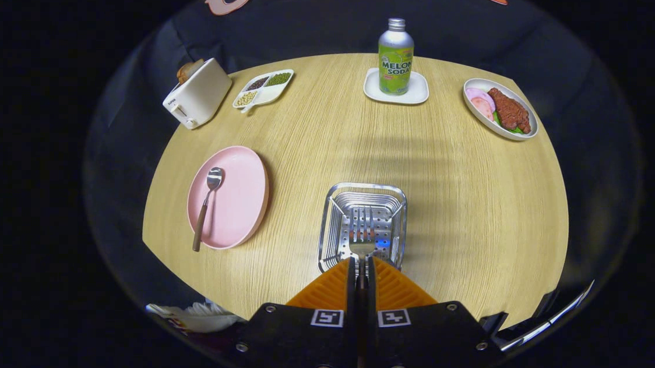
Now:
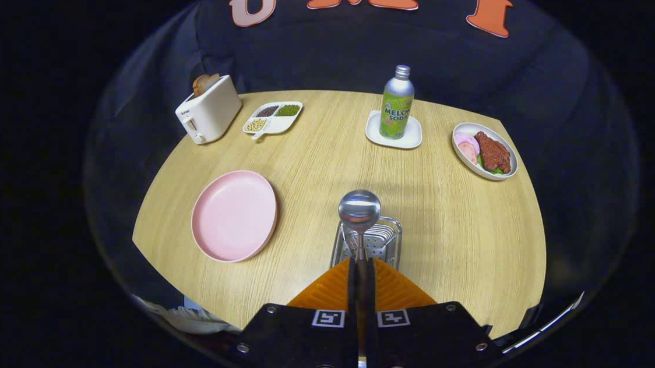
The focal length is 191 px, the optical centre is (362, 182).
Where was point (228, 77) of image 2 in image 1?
[212, 60]
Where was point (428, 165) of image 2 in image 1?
[438, 121]
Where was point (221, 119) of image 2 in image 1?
[211, 101]
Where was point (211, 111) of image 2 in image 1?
[199, 95]
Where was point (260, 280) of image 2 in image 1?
[259, 265]
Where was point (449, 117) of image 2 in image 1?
[457, 73]
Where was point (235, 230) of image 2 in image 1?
[229, 211]
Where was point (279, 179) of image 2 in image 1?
[271, 150]
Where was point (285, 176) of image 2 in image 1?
[277, 146]
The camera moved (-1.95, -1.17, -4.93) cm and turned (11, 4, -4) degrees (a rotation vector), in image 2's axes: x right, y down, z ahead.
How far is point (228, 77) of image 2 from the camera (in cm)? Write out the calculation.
In image 1: (212, 60)
Lens distortion: too large to triangulate
Estimated depth ≈ 40.3 cm
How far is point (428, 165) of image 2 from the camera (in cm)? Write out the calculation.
In image 1: (438, 121)
Lens distortion: too large to triangulate
Estimated depth ≈ 40.2 cm
